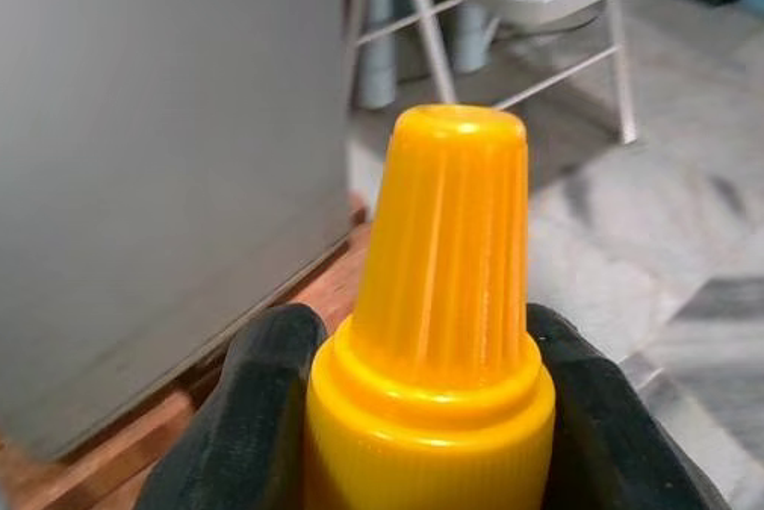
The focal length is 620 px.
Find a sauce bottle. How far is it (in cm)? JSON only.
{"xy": [431, 383], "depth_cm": 6.3}
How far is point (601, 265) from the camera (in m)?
1.042
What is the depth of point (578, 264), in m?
1.045
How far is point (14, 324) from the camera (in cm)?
50.7
